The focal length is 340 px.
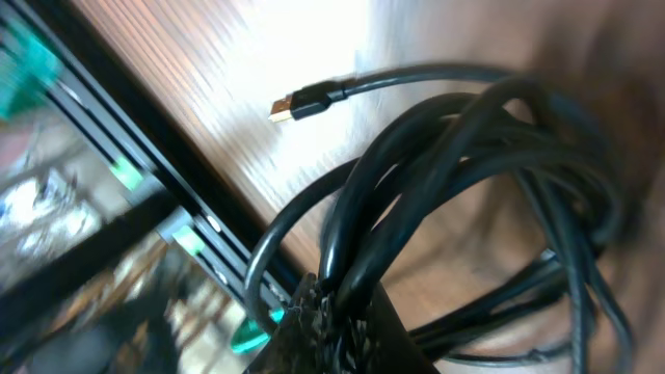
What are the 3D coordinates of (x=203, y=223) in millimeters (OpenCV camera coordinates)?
(-86, 26, 228)

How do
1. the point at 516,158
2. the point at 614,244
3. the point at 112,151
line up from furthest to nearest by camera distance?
the point at 112,151 → the point at 614,244 → the point at 516,158

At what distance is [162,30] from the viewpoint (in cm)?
18.3

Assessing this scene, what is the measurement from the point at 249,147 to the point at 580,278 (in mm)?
176

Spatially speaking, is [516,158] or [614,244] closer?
[516,158]

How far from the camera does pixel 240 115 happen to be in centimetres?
19.3

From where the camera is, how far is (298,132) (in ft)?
0.600

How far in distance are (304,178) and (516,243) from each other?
0.117 m

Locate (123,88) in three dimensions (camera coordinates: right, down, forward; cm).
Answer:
(-12.7, -6.0, 20.6)

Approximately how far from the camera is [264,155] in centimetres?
20.1

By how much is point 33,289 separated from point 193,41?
0.146 m

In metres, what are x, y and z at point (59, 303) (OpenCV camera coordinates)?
(-0.135, 0.059, 0.167)

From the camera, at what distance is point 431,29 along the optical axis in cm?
13.2

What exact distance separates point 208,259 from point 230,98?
0.123m

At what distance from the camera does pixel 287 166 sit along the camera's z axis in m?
0.199

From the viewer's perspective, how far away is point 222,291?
0.266 m

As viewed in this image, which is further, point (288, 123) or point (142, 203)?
point (142, 203)

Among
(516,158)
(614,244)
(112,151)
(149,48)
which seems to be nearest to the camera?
(516,158)

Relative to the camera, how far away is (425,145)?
101 millimetres

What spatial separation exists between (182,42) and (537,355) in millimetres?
269

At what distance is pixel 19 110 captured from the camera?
22.9cm

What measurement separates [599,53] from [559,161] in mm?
40
